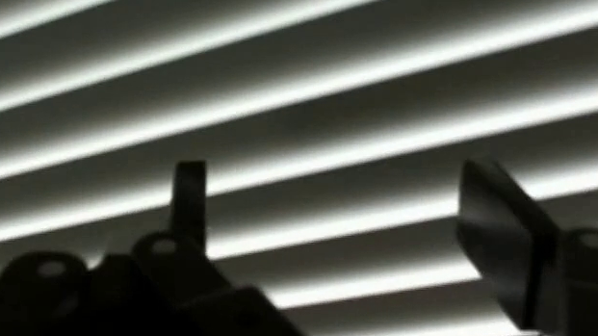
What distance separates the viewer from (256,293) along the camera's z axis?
0.104m

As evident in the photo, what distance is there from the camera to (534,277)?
0.459ft

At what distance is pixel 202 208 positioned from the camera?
144 mm

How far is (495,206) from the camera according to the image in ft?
0.502

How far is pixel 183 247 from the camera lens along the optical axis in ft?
0.402

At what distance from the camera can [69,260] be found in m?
0.116

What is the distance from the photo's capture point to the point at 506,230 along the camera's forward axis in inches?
5.84
